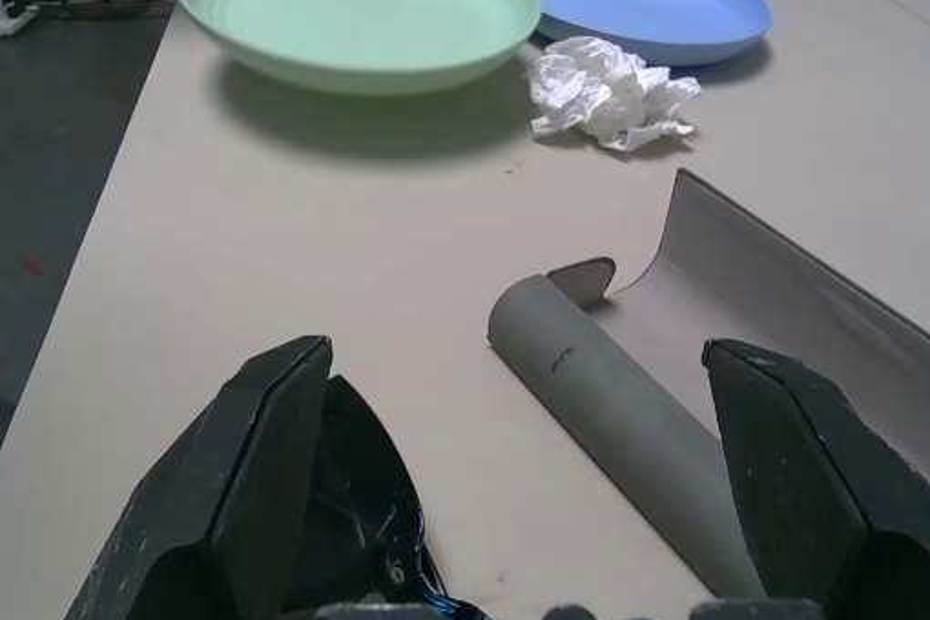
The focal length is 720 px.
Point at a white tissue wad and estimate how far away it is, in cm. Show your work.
Pixel: (591, 86)
Edge pixels: (531, 80), (680, 107)
Span in the image = sqrt((680 - 531)^2 + (107 - 80)^2) = 151 px
True span: about 8.0 cm
Depth = focal length * true span / span in the image = 720 * 8.0 / 151 = 38.1 cm
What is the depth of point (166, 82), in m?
0.375
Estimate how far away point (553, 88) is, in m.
0.364
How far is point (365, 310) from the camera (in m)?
0.264
